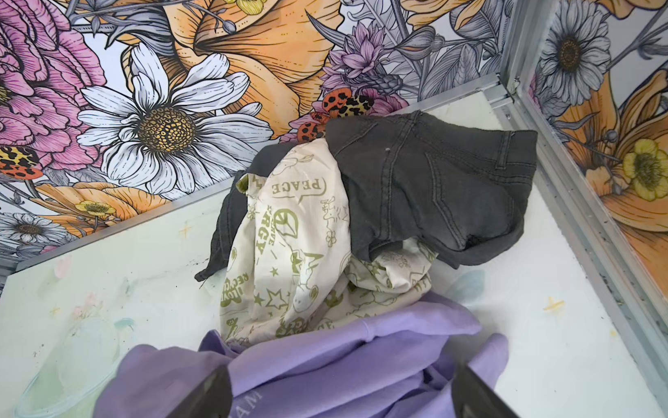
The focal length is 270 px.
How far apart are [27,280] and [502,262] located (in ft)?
3.184

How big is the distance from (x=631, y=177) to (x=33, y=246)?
1126mm

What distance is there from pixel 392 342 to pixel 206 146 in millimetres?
444

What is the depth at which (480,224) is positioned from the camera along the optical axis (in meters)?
0.292

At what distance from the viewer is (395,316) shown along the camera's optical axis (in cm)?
24.4

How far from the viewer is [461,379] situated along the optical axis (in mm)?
82

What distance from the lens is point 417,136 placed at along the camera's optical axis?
0.376 metres

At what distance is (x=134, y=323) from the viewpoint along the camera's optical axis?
48.9 centimetres

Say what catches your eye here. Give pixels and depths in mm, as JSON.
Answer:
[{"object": "black garment", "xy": [431, 184], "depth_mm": 281}]

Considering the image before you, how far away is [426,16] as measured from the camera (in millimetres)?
386

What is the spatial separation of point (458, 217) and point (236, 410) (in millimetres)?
245

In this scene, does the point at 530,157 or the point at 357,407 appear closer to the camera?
the point at 357,407

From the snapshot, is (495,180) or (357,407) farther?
(495,180)

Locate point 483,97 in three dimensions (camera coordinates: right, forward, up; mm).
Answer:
(241, 443, 166)

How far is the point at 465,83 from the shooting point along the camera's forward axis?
482 millimetres

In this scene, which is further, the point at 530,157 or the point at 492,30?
the point at 492,30

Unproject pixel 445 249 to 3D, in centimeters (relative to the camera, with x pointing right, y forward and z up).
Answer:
(12.1, 29.2, -4.3)

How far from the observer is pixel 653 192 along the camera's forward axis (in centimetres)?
29.3
